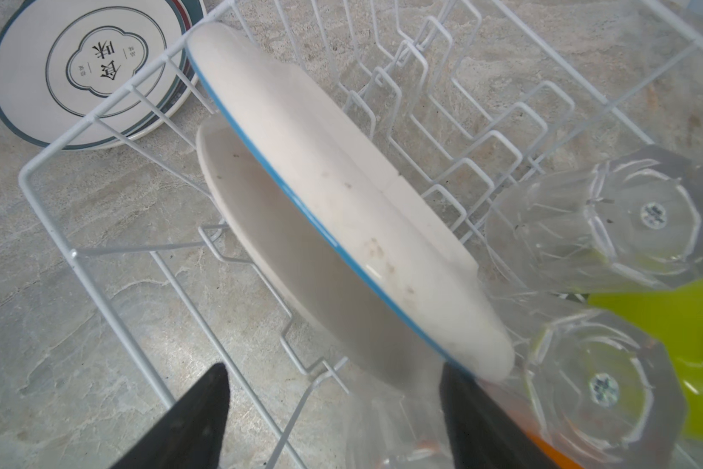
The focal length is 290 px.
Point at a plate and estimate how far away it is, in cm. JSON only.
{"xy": [363, 208], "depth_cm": 6.8}
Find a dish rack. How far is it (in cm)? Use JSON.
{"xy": [485, 108], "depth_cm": 27.4}
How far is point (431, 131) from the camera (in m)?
0.272
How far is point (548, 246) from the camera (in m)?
0.159
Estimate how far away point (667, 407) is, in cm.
12.7
